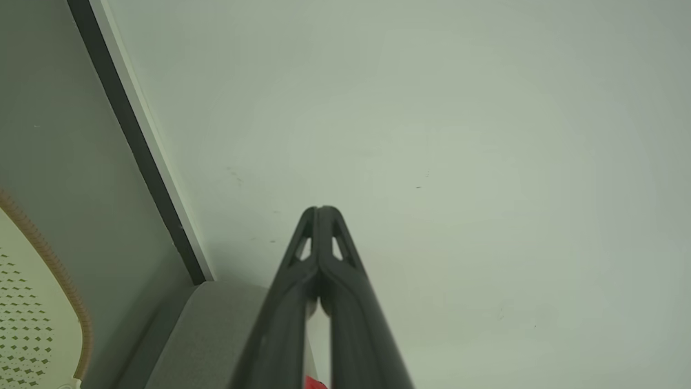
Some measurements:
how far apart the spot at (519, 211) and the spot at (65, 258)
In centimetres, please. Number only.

88.1

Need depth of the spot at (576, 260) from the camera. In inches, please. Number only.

30.6

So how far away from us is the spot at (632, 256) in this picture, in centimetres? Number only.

73.4

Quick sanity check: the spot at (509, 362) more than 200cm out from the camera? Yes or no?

no

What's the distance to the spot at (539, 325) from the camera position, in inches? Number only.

34.9

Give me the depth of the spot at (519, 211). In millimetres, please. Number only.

737

